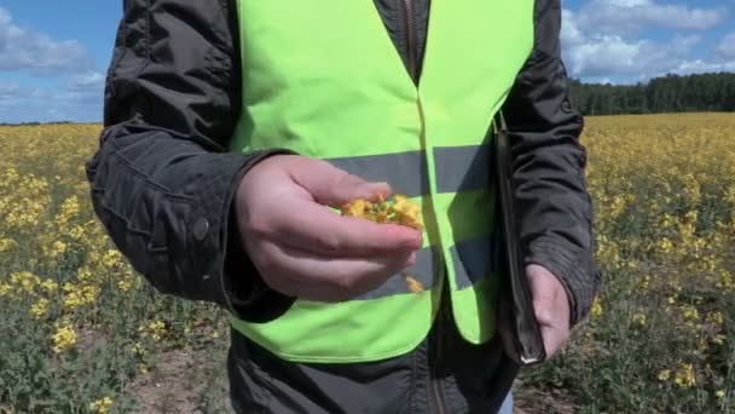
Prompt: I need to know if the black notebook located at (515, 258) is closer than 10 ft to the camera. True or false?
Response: true

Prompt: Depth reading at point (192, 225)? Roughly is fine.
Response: approx. 4 ft

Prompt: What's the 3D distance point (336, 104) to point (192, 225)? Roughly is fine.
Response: approx. 1 ft

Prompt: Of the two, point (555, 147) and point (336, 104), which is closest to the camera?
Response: point (336, 104)

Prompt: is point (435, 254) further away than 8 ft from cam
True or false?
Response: false

